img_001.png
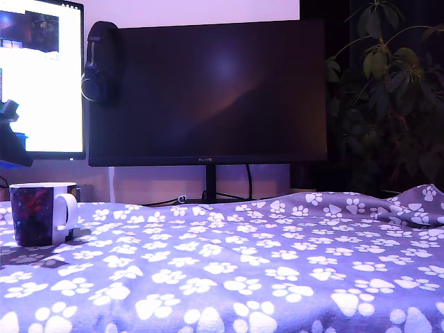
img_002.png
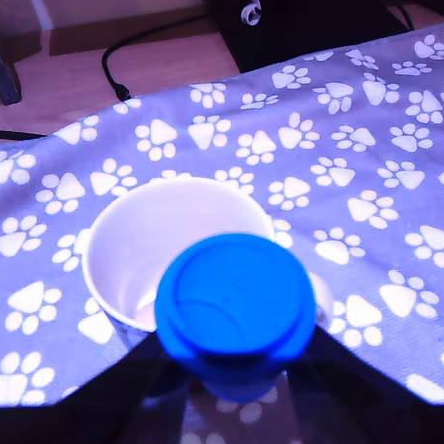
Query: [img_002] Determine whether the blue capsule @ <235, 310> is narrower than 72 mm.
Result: yes
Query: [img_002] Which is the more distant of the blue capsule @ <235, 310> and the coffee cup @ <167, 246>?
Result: the coffee cup
